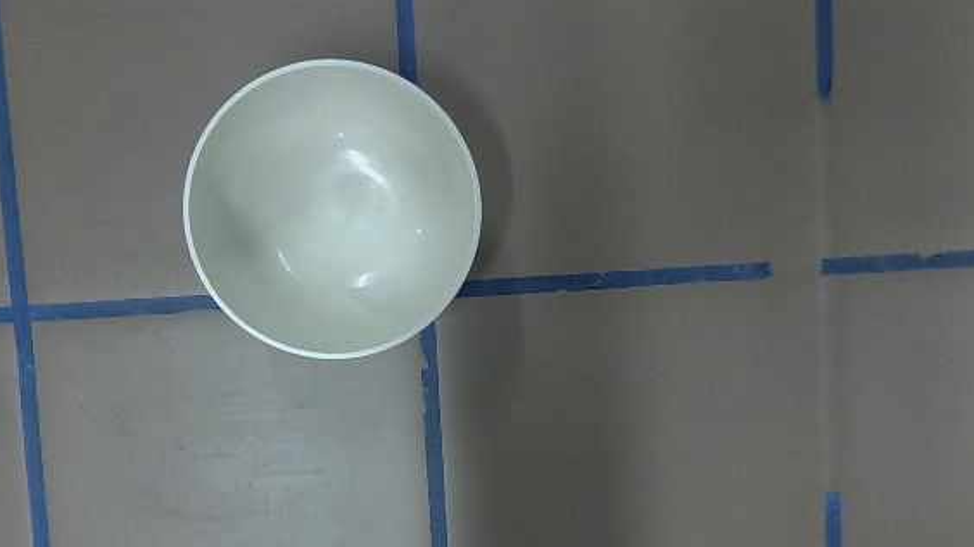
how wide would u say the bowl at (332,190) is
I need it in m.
0.150m
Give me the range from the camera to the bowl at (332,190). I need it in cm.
46.7cm
